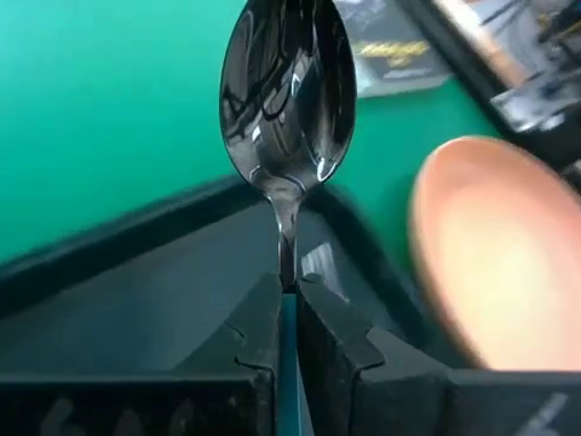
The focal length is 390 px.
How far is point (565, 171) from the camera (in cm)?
43.2
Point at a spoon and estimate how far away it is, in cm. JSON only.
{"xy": [287, 97], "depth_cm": 10.8}
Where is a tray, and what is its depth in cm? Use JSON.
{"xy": [107, 304], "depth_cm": 20.6}
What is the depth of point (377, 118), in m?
0.38
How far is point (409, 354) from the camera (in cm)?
6.3
